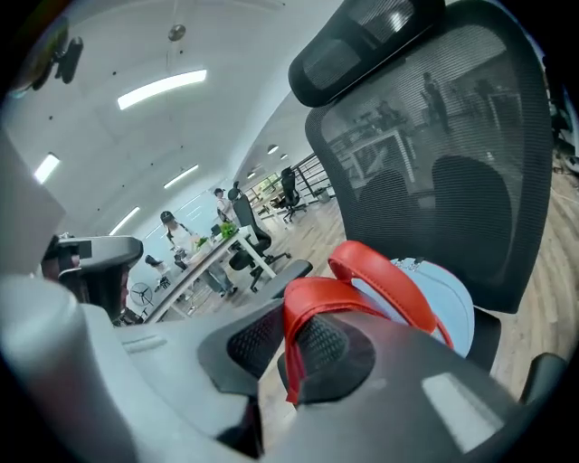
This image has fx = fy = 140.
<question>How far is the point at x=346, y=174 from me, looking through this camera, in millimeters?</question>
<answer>It's about 309 mm away.</answer>
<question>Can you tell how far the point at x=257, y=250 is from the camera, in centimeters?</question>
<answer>It's about 158.7 cm away.</answer>
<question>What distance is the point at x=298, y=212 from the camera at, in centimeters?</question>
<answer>Maybe 351.8 cm.</answer>
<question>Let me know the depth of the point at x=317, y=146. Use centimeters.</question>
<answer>About 33.7 cm.</answer>
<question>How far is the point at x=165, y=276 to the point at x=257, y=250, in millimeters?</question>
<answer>I get 3903 mm.</answer>
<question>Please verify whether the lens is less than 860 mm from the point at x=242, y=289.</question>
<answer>no</answer>
